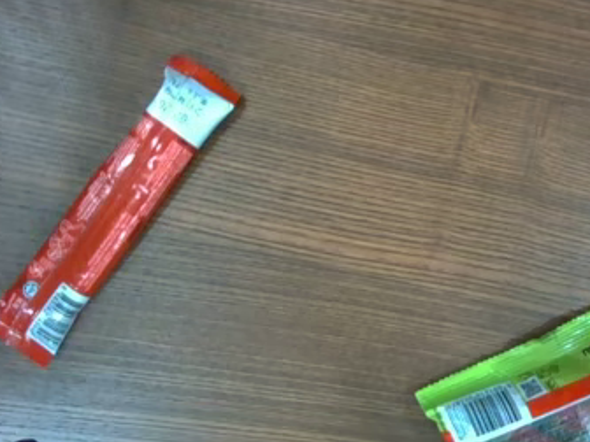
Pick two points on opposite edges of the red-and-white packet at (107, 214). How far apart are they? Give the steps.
Real size ≈ 15.1 cm
Edge pixels: (13, 345), (210, 72)
Apparent size = √((210 - 13)² + (345 - 72)²) = 337 px
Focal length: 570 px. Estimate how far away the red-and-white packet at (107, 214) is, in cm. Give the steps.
Distance = focal length × real size / apparent size = 570 × 15.1 / 337 = 25.5 cm
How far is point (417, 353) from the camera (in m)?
0.282
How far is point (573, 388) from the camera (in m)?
0.274
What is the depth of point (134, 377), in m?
0.268
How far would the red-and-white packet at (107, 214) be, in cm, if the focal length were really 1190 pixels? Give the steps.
Distance = focal length × real size / apparent size = 1190 × 15.1 / 337 = 53.3 cm
